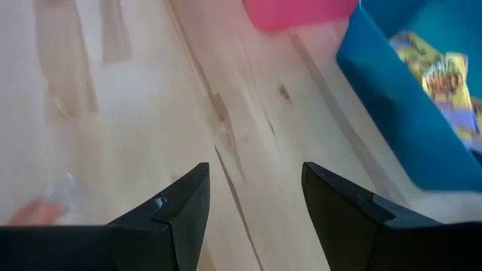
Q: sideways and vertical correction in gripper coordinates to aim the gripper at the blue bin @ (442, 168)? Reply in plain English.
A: It's 14.3 cm to the right and 3.3 cm down.
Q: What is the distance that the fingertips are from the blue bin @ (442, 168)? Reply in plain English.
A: 16.2 cm away.
